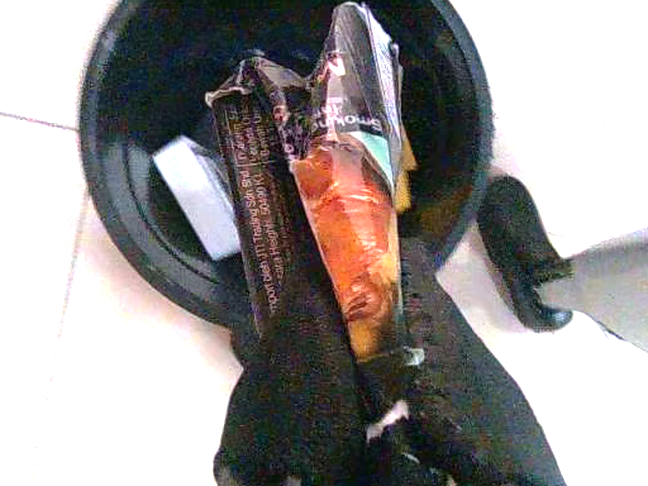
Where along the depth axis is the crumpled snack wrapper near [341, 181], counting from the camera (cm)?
7.2 cm
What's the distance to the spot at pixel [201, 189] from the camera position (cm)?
40.2 cm
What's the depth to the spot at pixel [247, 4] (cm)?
36.9 cm
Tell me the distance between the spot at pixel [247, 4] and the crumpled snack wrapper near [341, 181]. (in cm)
34.6 cm
